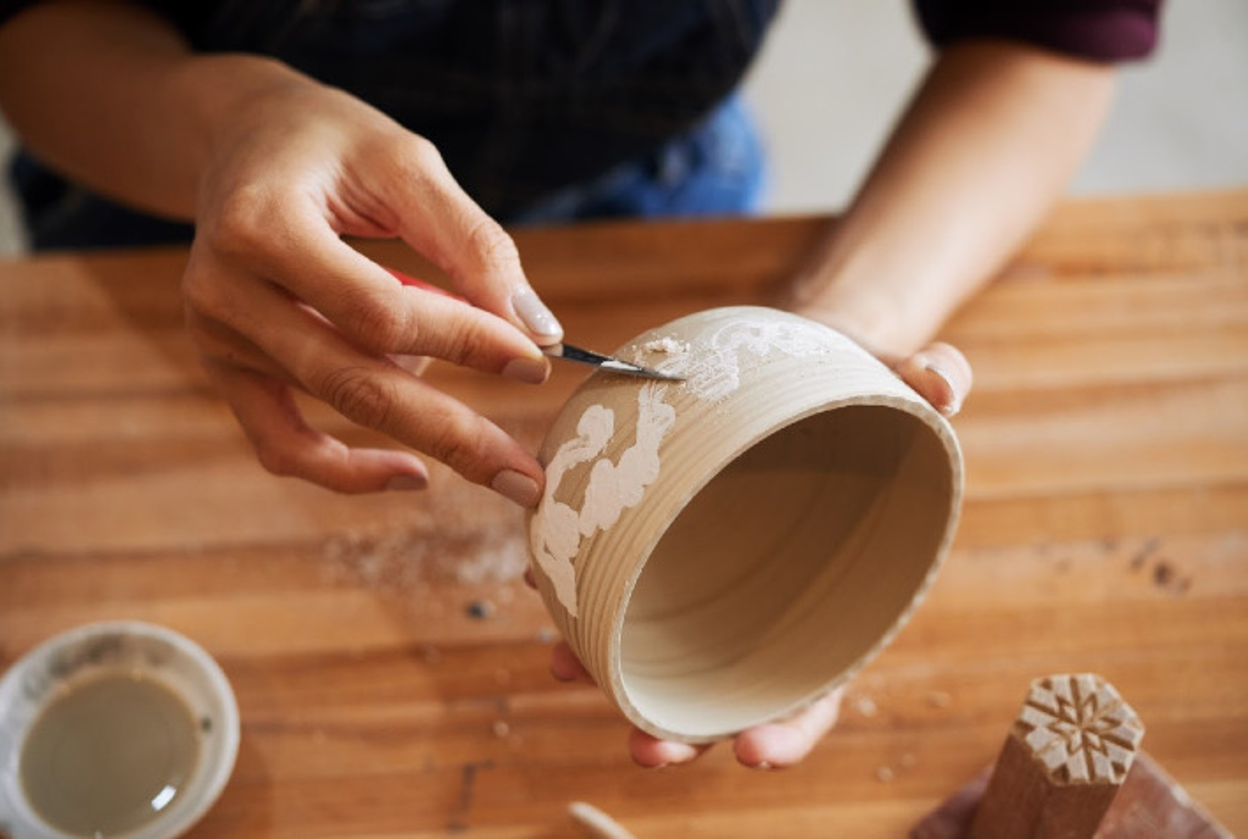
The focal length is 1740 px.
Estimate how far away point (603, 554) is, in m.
0.435
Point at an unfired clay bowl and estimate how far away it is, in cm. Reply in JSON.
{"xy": [741, 519], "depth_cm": 51.6}
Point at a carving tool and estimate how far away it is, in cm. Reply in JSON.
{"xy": [559, 349], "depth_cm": 45.6}
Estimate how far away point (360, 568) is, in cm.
55.8
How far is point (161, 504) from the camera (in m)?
0.572
